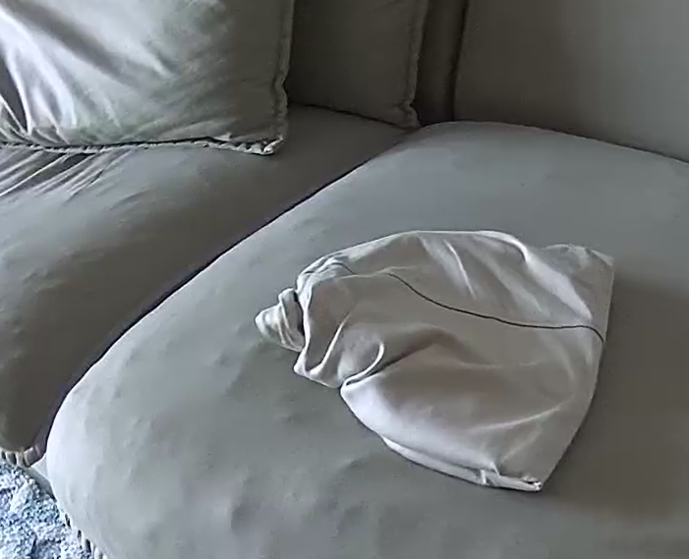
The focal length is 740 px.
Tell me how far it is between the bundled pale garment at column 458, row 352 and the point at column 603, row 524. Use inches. 5.3 inches
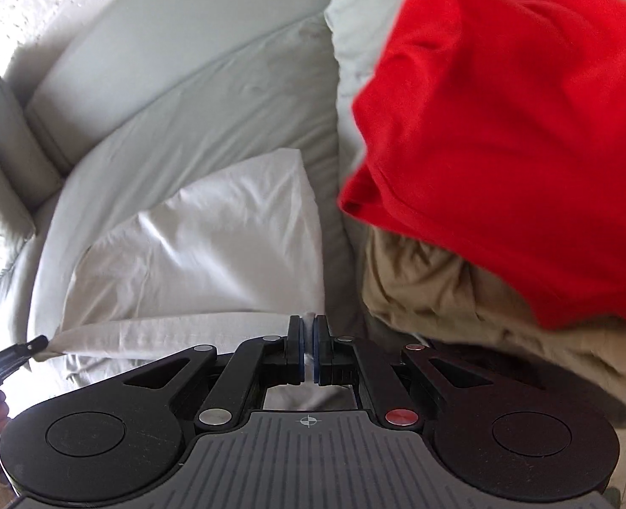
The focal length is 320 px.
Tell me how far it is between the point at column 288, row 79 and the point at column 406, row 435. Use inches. 16.2 inches
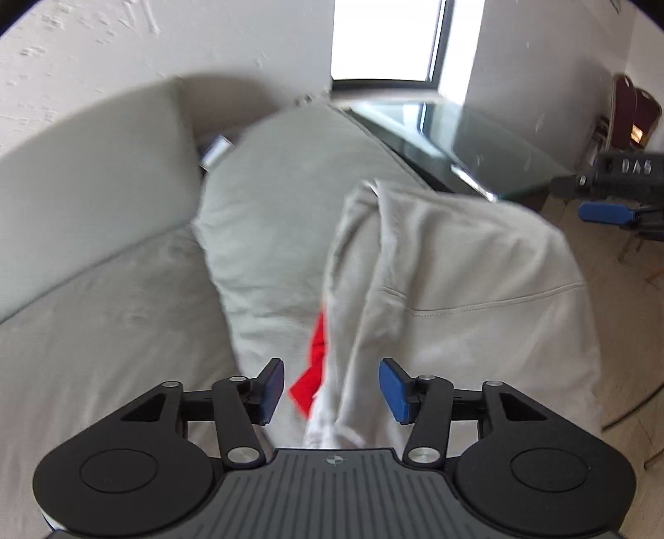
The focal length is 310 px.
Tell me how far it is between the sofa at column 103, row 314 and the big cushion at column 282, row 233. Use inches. 11.2 inches
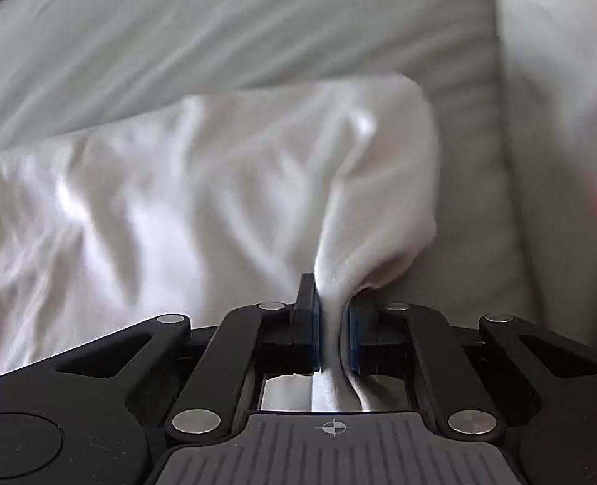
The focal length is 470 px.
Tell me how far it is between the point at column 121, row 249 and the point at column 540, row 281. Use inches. 7.5 inches
